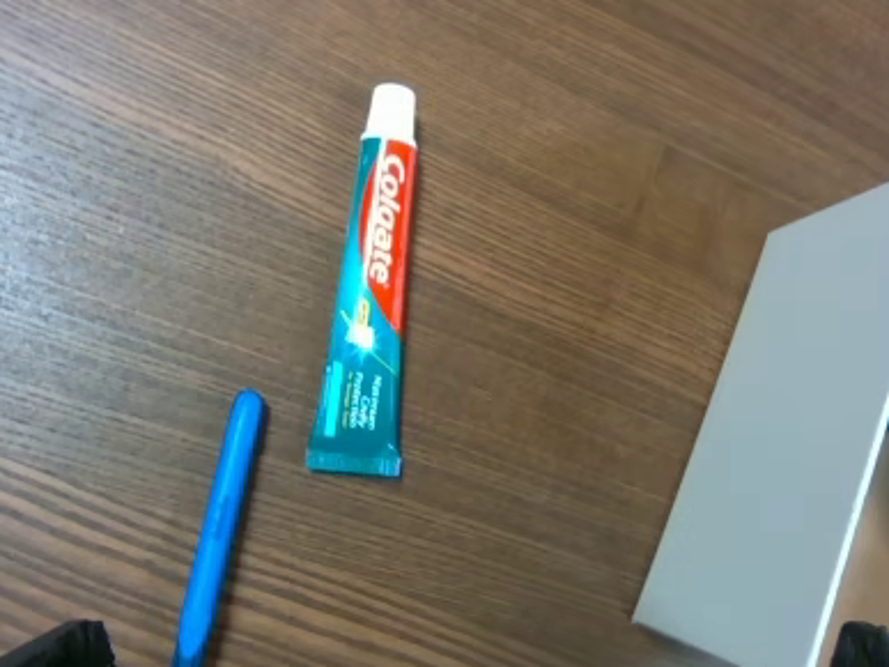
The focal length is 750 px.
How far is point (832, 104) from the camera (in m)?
0.357
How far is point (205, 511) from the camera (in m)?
0.263
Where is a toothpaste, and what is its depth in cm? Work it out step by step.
Location: (352, 438)
Edge pixels: (354, 471), (370, 106)
Apparent size = √((370 − 354)² + (471 − 106)²) = 365 px
Actual size ≈ 13.5 cm
Depth = focal length × actual size ÷ apparent size = 750 × 13.5 ÷ 365 = 27.7 cm
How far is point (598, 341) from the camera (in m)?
0.311
